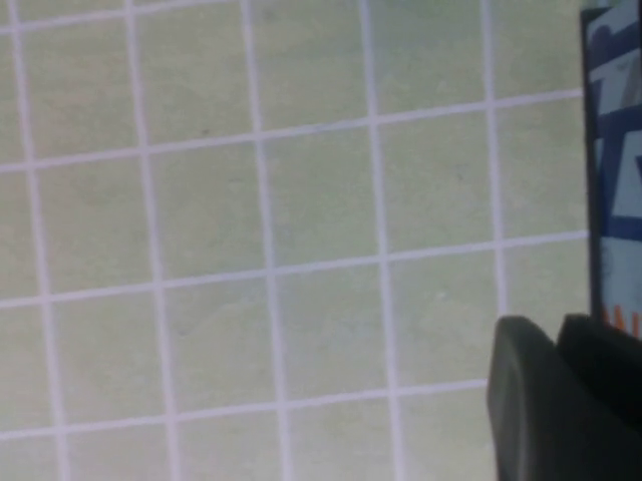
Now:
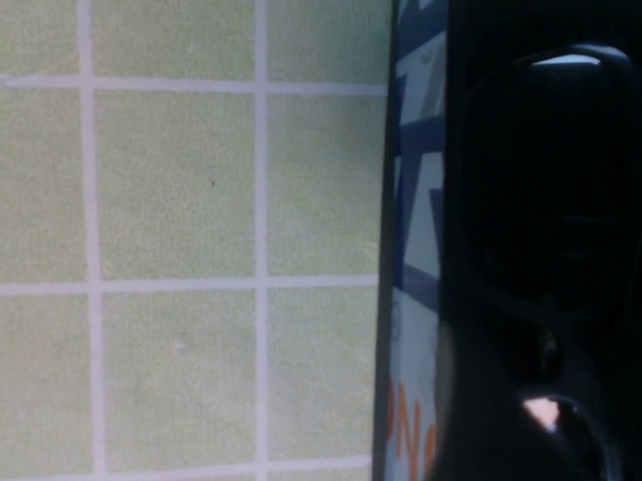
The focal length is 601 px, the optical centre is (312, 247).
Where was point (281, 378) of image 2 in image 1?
[521, 312]
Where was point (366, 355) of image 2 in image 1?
[585, 290]
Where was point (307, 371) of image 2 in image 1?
[540, 306]
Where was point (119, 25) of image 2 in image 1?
[387, 80]
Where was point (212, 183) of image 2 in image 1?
[457, 177]
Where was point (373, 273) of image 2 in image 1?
[583, 228]
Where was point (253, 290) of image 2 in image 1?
[493, 250]
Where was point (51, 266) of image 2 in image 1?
[356, 246]
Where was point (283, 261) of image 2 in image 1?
[513, 226]
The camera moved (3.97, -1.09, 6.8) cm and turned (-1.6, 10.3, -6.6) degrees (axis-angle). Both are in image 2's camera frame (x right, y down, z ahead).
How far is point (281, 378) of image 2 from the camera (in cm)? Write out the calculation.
Match in image 1: (521, 312)
Lens distortion: small
Without the rotation = (521, 312) rotated by (1.6, -10.3, 6.6) degrees = (398, 309)
Parallax in x = 398 − 281 = 117 px
Pixels from centre = 398 − 312 = 86 px
Depth = (focal length × move right − pixels from centre × move ahead) ÷ parallax = (601 × 3.97 − 86 × 6.8) ÷ 117 = (2385.97 − 584.8) ÷ 117 = 1801.17 ÷ 117 = 15.4 cm
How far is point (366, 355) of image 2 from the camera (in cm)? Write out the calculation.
Match in image 1: (585, 290)
Lens distortion: small
Without the rotation = (585, 290) rotated by (1.6, -10.3, 6.6) degrees = (458, 294)
Parallax in x = 458 − 366 = 92 px
Pixels from centre = 458 − 312 = 146 px
Depth = (focal length × move right − pixels from centre × move ahead) ÷ parallax = (601 × 3.97 − 146 × 6.8) ÷ 92 = (2385.97 − 992.8) ÷ 92 = 1393.17 ÷ 92 = 15.1 cm
